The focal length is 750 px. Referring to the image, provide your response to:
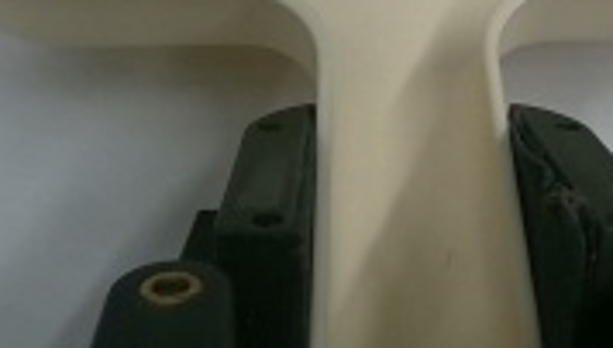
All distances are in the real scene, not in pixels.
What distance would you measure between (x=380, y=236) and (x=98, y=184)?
0.069 meters

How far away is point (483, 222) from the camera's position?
3.79 inches

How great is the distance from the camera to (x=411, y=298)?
0.100 meters

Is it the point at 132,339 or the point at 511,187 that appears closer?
the point at 132,339

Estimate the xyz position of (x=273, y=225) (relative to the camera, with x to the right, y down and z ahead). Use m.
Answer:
(-0.003, 0.005, 0.077)

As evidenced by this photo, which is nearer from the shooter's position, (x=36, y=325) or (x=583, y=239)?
(x=583, y=239)

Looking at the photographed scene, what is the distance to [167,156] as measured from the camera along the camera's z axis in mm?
151

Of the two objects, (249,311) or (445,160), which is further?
(445,160)

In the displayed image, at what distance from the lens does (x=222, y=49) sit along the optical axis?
154mm

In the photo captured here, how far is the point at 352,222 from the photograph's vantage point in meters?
0.106

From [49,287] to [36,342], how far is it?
1.0cm

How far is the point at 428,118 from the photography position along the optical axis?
11.2 cm

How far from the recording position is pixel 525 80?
151 mm

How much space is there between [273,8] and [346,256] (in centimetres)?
3.5

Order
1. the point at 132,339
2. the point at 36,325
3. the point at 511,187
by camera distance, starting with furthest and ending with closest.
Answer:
the point at 36,325
the point at 511,187
the point at 132,339

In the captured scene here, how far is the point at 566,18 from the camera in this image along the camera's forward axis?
112 mm

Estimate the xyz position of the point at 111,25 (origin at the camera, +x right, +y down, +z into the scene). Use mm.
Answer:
(-29, -22, 111)

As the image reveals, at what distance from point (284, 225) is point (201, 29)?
4.7 centimetres

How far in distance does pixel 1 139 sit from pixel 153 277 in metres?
0.093

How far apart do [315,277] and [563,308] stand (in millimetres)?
26

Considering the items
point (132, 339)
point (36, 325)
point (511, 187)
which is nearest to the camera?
point (132, 339)

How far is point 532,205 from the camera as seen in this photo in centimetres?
8.6

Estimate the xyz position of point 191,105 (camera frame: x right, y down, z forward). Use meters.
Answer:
(-0.023, -0.014, 0.153)
